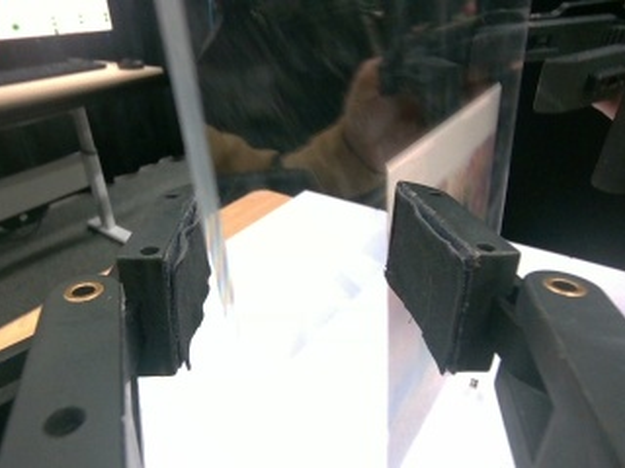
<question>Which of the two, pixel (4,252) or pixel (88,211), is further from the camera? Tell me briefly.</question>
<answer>My answer is pixel (88,211).</answer>
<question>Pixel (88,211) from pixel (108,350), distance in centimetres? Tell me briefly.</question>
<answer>Estimated: 242.3 centimeters.</answer>
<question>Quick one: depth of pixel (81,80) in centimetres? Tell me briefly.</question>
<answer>It's roughly 127.5 centimeters from the lens.</answer>
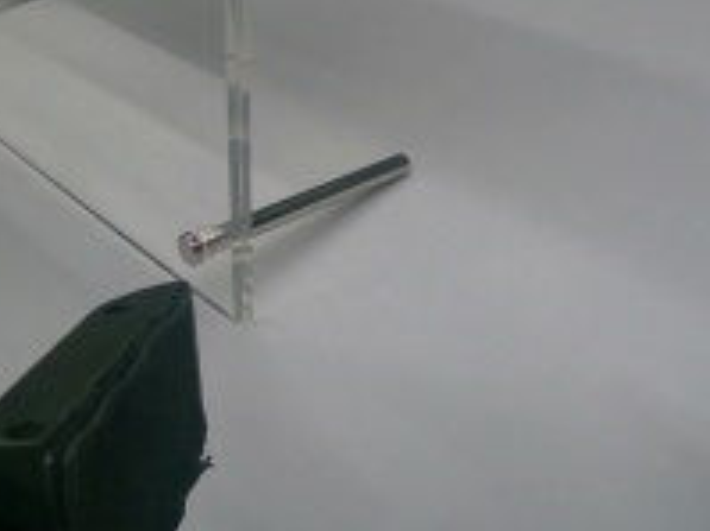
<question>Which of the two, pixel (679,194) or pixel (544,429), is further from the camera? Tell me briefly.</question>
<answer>My answer is pixel (679,194).</answer>
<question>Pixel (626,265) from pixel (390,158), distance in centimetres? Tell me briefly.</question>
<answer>Estimated: 7.3 centimeters.</answer>
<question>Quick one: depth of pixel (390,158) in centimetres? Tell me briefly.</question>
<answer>It's roughly 22.0 centimeters from the lens.</answer>
